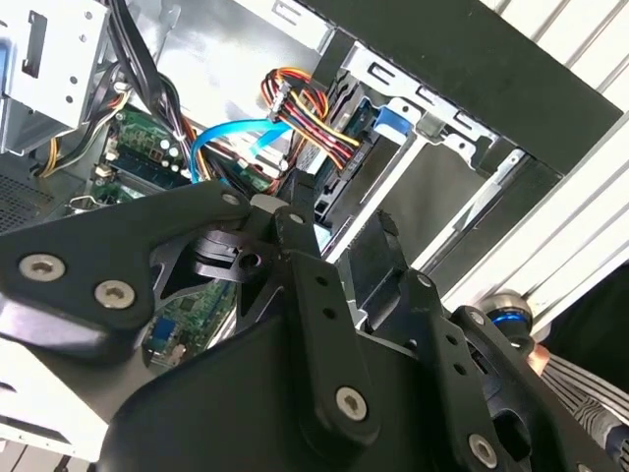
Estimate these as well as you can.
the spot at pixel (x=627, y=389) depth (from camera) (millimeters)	676
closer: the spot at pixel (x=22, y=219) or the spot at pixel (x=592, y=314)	spot at pixel (x=22, y=219)
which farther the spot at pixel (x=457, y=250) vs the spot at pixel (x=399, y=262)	spot at pixel (x=457, y=250)
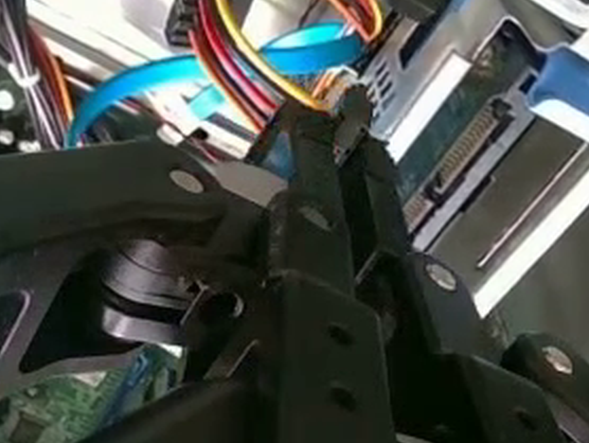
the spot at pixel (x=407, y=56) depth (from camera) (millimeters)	207
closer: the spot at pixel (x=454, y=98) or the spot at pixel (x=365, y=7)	spot at pixel (x=454, y=98)
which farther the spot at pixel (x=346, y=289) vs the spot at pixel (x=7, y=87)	spot at pixel (x=7, y=87)
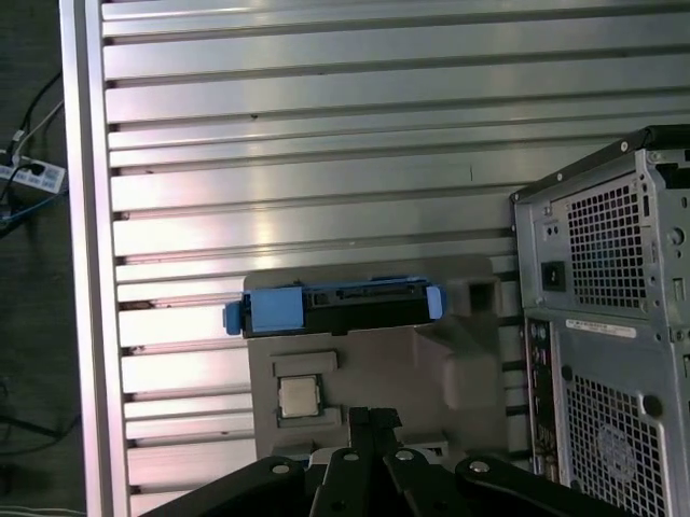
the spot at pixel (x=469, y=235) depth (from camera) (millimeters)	384
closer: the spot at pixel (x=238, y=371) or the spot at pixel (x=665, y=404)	spot at pixel (x=665, y=404)
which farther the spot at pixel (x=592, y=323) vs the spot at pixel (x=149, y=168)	spot at pixel (x=149, y=168)
